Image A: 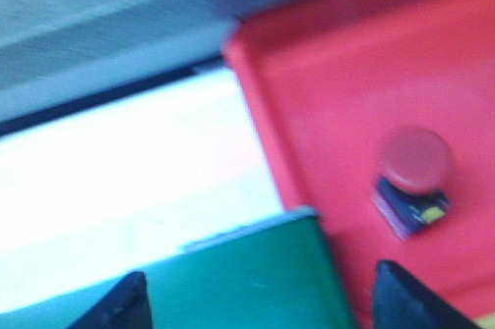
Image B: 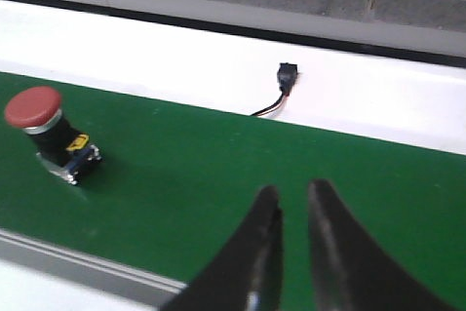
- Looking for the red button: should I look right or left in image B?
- left
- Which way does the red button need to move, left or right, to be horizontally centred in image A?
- left
